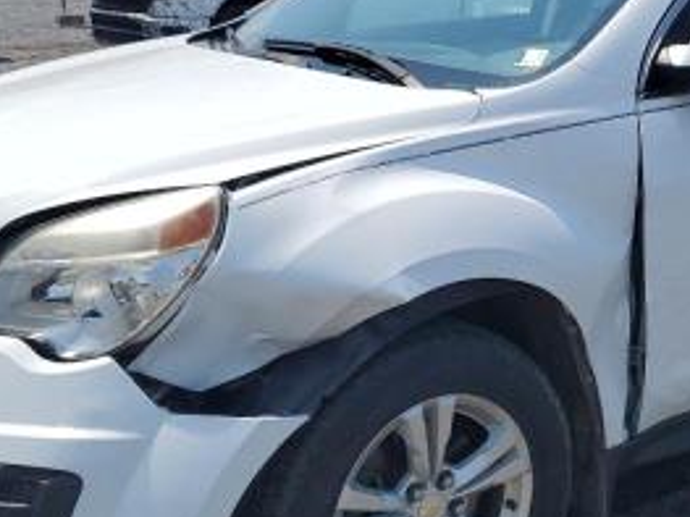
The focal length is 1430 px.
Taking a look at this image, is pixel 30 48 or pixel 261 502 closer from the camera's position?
pixel 261 502

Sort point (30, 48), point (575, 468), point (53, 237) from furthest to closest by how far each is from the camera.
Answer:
point (30, 48)
point (575, 468)
point (53, 237)

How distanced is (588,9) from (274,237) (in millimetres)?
1173

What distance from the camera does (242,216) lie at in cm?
287

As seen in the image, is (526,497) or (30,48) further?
(30,48)

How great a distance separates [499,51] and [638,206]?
1.77 ft

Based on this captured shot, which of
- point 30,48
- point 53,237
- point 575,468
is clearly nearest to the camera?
point 53,237

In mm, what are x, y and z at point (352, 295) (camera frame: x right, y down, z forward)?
(18, 74, 2907)

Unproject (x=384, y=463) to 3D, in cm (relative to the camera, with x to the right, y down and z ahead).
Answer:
(9, 45, 313)

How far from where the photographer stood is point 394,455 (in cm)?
313

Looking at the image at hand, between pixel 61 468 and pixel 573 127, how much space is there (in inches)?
54.4

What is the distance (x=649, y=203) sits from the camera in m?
3.38

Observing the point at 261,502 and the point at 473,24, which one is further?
the point at 473,24

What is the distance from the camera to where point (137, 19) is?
48.0 feet

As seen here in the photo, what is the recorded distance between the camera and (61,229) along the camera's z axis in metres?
2.90

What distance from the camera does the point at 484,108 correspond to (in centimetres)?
324

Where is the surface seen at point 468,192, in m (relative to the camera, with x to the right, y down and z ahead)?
(0.27, -0.14, 3.11)

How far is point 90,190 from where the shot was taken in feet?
9.63

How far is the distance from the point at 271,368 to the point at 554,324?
767mm

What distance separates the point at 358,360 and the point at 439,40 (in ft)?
3.78

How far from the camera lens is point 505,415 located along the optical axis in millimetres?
3188

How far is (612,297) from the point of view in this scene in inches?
131

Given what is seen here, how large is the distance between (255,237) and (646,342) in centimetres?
110
